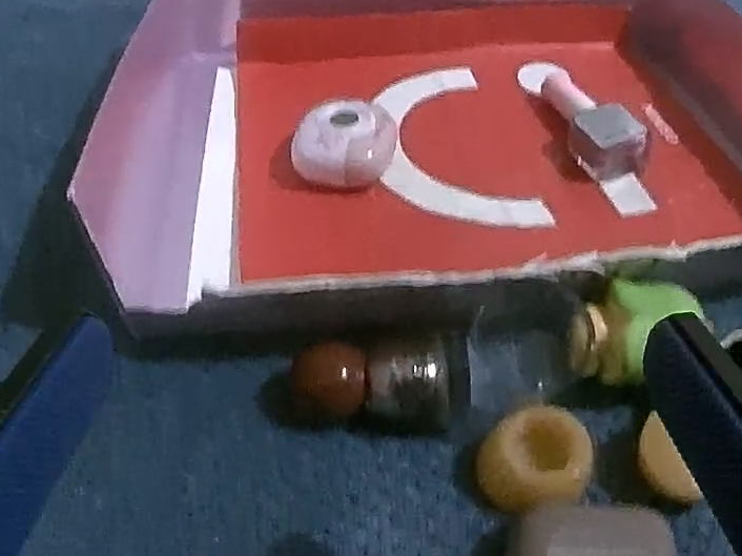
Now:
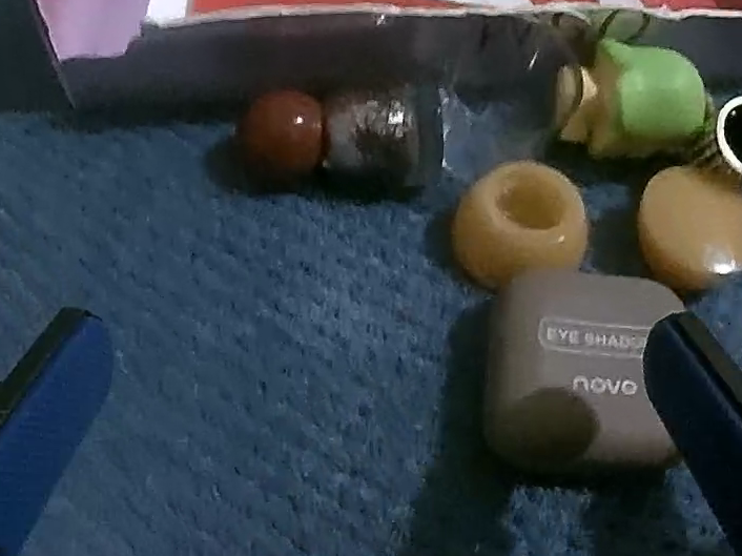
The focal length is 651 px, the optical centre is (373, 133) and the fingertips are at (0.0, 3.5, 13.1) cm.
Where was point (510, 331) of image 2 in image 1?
out of view
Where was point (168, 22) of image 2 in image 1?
[225, 291]
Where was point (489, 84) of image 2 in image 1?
[512, 314]
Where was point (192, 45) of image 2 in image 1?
[247, 308]
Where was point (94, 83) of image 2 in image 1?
[155, 326]
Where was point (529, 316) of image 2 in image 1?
[539, 547]
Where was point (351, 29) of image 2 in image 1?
[390, 294]
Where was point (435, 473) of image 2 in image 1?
out of view
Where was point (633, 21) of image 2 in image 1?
[642, 264]
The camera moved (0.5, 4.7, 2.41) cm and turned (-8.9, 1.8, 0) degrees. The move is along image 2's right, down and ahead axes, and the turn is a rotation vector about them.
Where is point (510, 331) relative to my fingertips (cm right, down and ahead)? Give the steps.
Match in image 1: out of view, so can't triangulate
Estimated depth ≈ 13.4 cm
Right of the camera ≈ 3.0 cm
Down from the camera ≈ 4.3 cm
From the fingertips = (right, down, depth) − fingertips = (3.0, 4.3, 13.4) − (0.0, 3.5, 13.1) = (3.0, 0.8, 0.3) cm
Is that point where the fingertips would close? maybe
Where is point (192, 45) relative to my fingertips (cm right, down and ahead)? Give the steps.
Match in image 1: (247, 308)
Lens distortion: small
With the camera's turn undone = (247, 308) rotated by (8.9, -1.8, 0) degrees = (230, 204)
Parallax in y = 204 − 45 = 159 px
Pixels from centre = 204 − 133 = 71 px
Depth = (focal length × move down − pixels from centre × move ahead) / parallax = (651 × 4.7 − 71 × 2.41) / 159 = (3059.7 − 171.11) / 159 = 2888.59 / 159 = 18.2 cm
Right of the camera = (x − centre x) × depth / focal length = (192 − 373) × 18.2 / 651 = -5.1 cm
Down from the camera = (y − centre y) × depth / focal length = (45 − 133) × 18.2 / 651 = -2.5 cm
From the fingertips = (right, down, depth) − fingertips = (-5.1, -2.5, 18.2) − (0.0, 3.5, 13.1) = (-5.1, -6.0, 5.1) cm
Is that point where the fingertips would close? no
